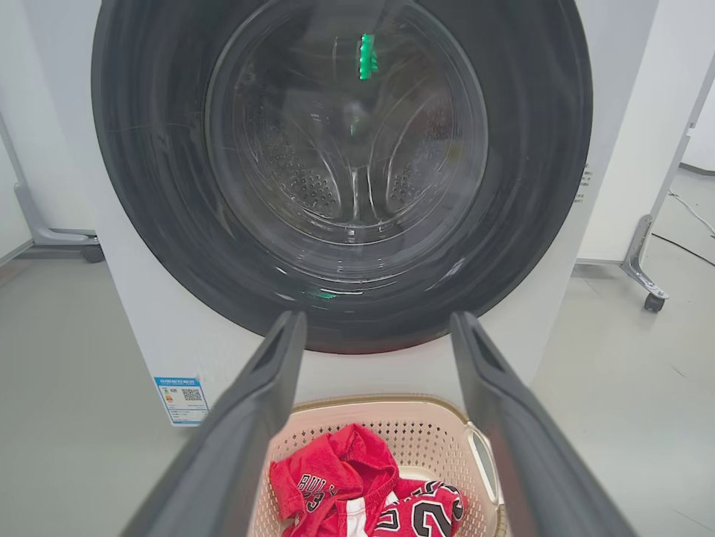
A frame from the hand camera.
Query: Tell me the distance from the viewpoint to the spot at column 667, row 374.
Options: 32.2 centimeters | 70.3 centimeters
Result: 70.3 centimeters
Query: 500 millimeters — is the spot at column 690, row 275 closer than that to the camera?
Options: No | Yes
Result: No
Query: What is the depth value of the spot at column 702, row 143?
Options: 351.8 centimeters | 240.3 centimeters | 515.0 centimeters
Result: 240.3 centimeters
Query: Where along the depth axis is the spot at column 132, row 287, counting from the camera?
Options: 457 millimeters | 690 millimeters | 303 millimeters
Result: 457 millimeters
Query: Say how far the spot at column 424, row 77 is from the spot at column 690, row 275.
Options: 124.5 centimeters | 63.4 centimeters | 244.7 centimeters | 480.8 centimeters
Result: 124.5 centimeters
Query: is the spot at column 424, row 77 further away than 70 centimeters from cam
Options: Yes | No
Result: No
